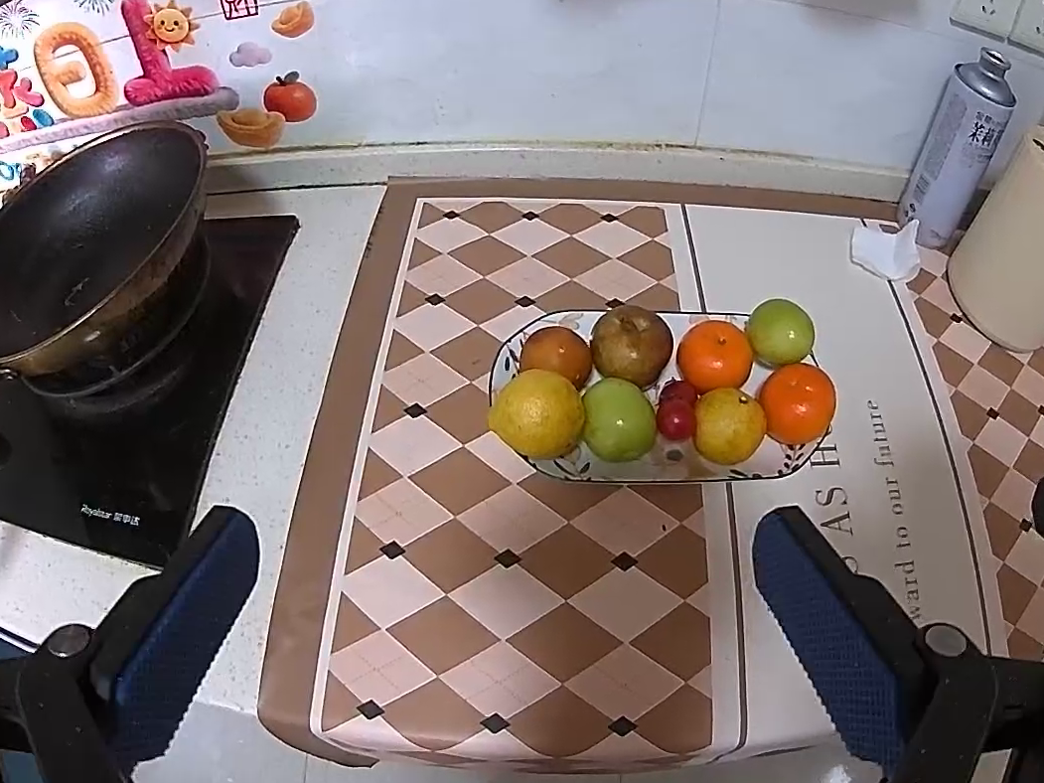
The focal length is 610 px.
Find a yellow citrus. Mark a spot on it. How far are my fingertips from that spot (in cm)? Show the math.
Where the fingertips would meet: pixel (501, 491), depth ~ 13.1 cm
Yellow citrus: pixel (537, 414), depth ~ 40.1 cm
Forward = object depth - fingertip depth = 40.1 - 13.1 = 27.0 cm
Right of the fingertips ~ 2.3 cm
Down from the fingertips ~ 1.9 cm
Total distance = sqrt(forward**2 + right**2 + down**2) = sqrt(27.0**2 + 2.3**2 + 1.9**2) = 27.2 cm
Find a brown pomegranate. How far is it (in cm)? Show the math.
Position in the image: (632, 345)
Opposite edges: (591, 333), (672, 355)
Apparent size = sqrt((672 - 591)**2 + (355 - 333)**2) = 84 px
Actual size ~ 6.5 cm
Depth = focal length * actual size / apparent size = 610 * 6.5 / 84 = 47.2 cm
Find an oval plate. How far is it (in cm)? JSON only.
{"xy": [706, 474], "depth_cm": 42.7}
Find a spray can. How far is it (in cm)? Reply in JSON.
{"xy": [960, 149], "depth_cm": 49.0}
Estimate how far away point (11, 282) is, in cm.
48.4
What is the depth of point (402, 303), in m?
0.57
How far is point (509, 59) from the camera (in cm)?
56.8
